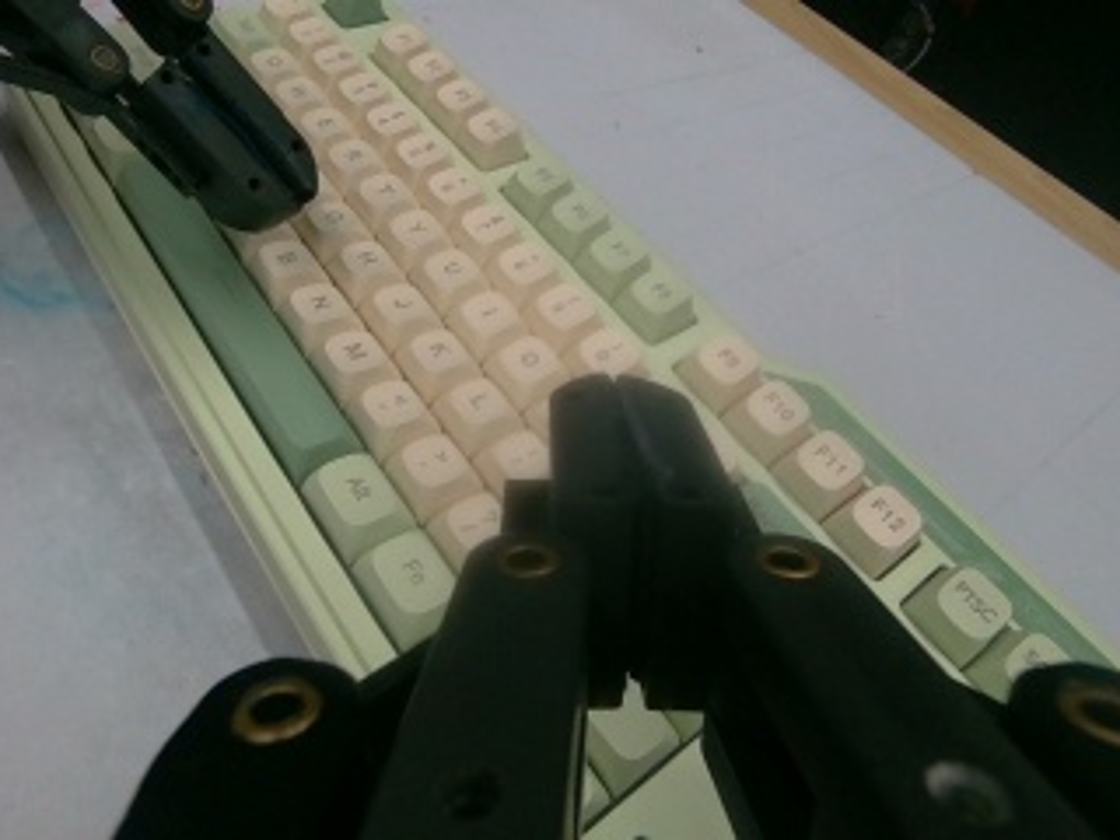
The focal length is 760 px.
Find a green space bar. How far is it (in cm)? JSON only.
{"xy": [288, 400], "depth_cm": 18.0}
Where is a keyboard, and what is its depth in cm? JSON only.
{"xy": [365, 337], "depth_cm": 19.5}
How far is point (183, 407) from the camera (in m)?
0.19
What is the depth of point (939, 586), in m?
0.18
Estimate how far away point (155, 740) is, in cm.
15.6
